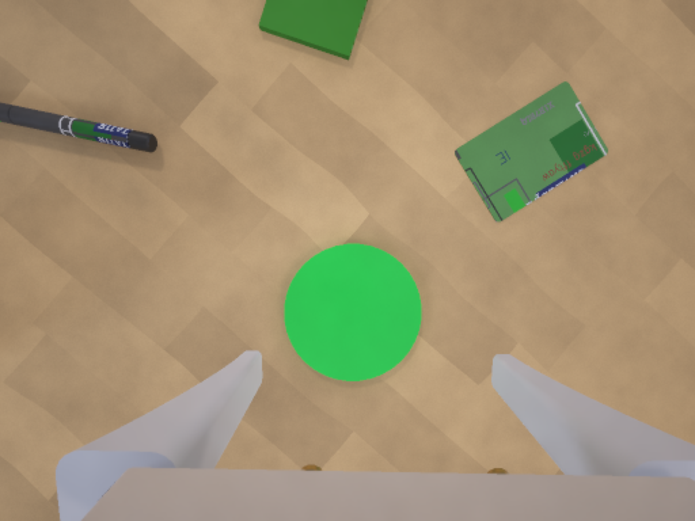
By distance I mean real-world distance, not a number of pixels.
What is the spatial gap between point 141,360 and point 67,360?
4.5cm

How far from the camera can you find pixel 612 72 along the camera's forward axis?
215mm

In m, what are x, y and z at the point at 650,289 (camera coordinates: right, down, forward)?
(0.197, 0.019, 0.219)

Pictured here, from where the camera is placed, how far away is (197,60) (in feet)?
0.68

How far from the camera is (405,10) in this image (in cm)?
21.0

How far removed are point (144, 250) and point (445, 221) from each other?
18.8 cm

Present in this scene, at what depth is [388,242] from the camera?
212mm

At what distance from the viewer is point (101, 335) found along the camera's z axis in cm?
20.7

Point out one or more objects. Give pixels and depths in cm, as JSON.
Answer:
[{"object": "card", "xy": [531, 151], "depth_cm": 21.4}, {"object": "coaster", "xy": [352, 312], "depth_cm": 20.8}, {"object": "pen", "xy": [78, 128], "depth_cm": 19.4}]

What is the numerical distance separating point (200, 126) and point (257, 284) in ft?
0.34

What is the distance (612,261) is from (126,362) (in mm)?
314

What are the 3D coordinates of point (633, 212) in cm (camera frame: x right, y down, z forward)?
(18.5, -3.1, 21.7)

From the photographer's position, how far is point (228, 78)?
0.21 m

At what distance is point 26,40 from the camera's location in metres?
0.20

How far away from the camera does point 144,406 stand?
0.21 meters
